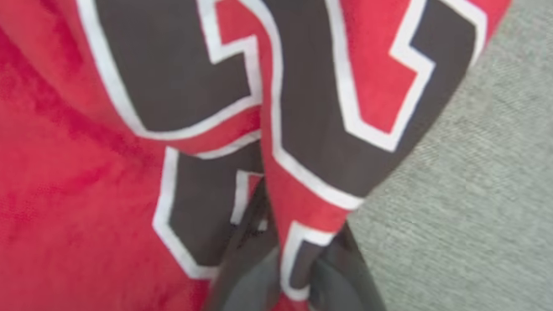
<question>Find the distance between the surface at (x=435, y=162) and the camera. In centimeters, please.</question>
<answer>12.3 centimetres</answer>
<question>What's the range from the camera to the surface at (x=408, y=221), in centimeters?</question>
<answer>12.3 centimetres</answer>
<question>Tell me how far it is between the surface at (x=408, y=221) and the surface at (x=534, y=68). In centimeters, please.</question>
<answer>6.1 centimetres</answer>
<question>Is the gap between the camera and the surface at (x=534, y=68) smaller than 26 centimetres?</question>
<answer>yes</answer>
